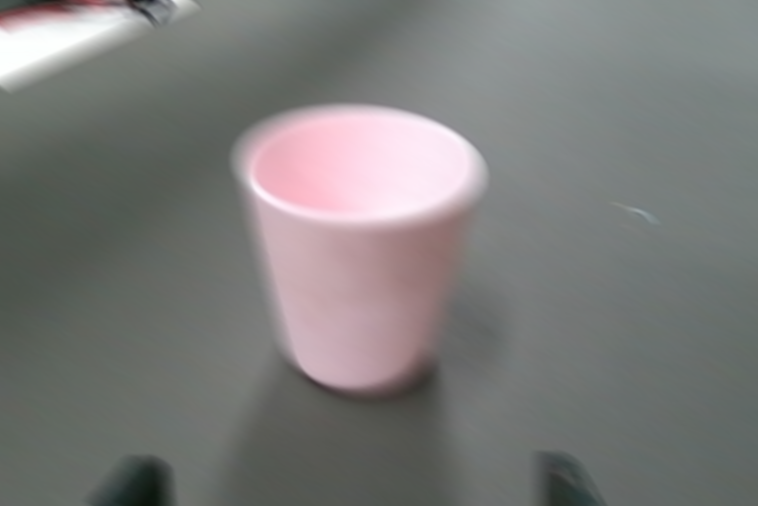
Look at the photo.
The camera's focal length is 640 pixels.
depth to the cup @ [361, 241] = 18.3 cm
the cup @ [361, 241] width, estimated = 6.6 cm
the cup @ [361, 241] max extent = 10.2 cm
